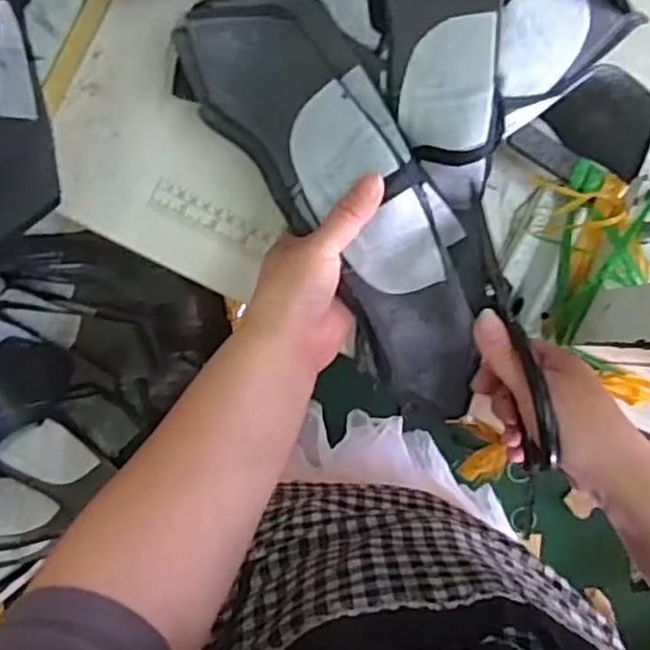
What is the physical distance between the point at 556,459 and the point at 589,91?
0.901 feet

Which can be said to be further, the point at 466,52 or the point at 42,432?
the point at 42,432

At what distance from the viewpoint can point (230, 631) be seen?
43.4cm

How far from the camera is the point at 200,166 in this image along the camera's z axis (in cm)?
53.4

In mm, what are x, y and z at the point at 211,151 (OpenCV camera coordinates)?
(-85, -129, 533)

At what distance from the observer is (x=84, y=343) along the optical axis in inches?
31.39

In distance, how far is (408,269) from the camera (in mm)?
474

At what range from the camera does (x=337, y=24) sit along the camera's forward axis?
0.46 meters

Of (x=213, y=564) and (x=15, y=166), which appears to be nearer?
(x=213, y=564)

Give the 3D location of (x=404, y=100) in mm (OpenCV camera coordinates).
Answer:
(51, -144, 457)

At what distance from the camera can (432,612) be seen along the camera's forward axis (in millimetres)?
380

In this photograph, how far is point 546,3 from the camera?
1.390 ft

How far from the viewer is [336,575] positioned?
0.43 metres

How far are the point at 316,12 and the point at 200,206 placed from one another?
0.529 feet

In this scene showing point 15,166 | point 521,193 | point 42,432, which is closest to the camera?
point 15,166

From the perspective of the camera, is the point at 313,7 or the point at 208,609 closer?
the point at 208,609

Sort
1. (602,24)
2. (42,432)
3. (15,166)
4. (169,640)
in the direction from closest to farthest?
1. (169,640)
2. (602,24)
3. (15,166)
4. (42,432)

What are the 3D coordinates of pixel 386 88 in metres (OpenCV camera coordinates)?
(0.040, -0.154, 0.463)

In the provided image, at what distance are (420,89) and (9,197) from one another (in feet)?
0.93

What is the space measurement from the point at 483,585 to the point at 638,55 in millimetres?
431

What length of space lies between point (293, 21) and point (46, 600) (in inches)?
14.59

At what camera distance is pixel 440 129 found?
1.501 feet

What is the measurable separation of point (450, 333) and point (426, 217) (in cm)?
8.9
